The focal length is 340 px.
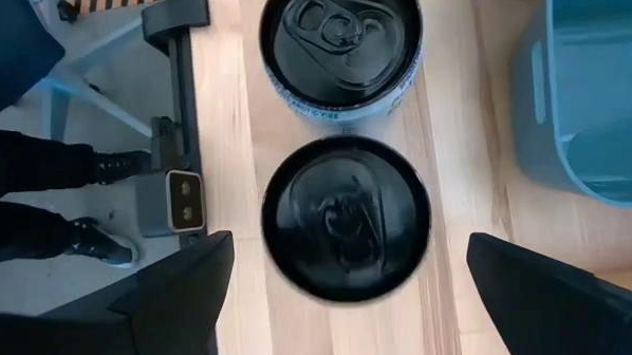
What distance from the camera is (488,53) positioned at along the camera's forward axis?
0.849ft

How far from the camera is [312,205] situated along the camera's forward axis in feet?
0.370

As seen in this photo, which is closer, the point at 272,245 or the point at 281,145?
the point at 272,245

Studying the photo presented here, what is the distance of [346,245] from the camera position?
0.110m

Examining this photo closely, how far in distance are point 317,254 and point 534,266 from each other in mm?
61

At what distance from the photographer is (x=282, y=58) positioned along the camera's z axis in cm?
11.8

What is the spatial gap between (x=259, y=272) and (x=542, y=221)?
0.215m

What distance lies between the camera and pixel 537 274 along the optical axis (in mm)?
76

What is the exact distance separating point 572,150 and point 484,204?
0.073 metres

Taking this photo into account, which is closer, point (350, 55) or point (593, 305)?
point (593, 305)

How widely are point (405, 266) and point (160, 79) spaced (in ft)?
4.318

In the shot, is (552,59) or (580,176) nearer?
(552,59)

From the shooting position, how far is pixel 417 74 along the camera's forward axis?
0.265 metres

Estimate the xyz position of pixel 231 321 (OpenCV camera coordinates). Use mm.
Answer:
(-67, 115, 270)

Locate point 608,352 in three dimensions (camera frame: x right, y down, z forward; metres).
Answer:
(0.052, 0.031, 0.060)

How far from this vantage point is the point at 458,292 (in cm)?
25.0

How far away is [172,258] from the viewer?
0.271ft

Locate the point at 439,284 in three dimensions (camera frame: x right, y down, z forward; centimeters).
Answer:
(9.1, 8.0, 25.2)

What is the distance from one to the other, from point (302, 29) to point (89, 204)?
1354 millimetres

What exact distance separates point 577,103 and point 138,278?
0.297 m

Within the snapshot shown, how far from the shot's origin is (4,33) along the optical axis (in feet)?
2.252

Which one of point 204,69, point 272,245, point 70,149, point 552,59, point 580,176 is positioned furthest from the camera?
point 70,149

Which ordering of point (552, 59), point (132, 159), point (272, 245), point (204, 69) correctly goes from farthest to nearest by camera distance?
point (132, 159) > point (204, 69) > point (552, 59) > point (272, 245)
